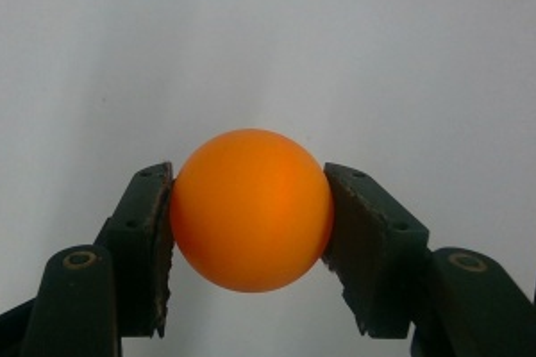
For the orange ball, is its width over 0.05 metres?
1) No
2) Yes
1) No
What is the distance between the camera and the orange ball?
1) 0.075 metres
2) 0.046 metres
1) 0.075 metres
